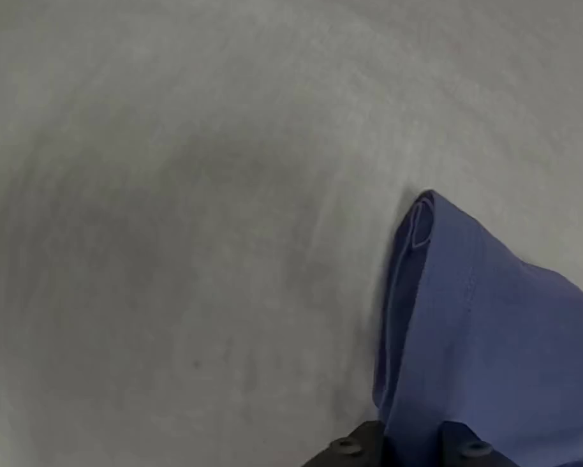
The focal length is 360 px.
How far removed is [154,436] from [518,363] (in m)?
0.13

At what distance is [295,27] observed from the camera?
0.14 m

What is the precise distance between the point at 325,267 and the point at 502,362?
0.07 metres

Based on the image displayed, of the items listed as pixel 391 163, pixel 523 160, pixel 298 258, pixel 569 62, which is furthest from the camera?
pixel 569 62

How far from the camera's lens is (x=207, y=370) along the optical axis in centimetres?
9.2

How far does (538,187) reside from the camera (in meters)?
0.15

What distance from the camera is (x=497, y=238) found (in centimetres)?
13.1

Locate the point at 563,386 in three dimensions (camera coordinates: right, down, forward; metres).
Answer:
(0.116, 0.068, 0.116)

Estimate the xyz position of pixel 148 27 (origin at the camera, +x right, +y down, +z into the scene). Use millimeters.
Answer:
(-59, -74, 119)

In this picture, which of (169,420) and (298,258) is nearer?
(169,420)

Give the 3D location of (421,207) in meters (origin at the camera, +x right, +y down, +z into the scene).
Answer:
(0.046, -0.010, 0.123)

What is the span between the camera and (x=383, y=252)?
0.12m

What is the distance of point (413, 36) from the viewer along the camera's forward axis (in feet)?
0.52

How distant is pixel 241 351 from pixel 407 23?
169mm

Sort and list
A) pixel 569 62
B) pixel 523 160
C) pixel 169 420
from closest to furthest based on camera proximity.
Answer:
pixel 169 420
pixel 523 160
pixel 569 62

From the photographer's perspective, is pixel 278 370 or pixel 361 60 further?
pixel 361 60

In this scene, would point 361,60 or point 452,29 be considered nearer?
point 361,60

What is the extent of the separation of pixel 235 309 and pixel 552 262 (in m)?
0.15

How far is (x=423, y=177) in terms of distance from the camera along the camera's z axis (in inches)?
5.20

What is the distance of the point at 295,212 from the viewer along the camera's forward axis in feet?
0.37

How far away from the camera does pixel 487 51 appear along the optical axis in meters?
0.18

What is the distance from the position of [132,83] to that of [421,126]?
11.1cm
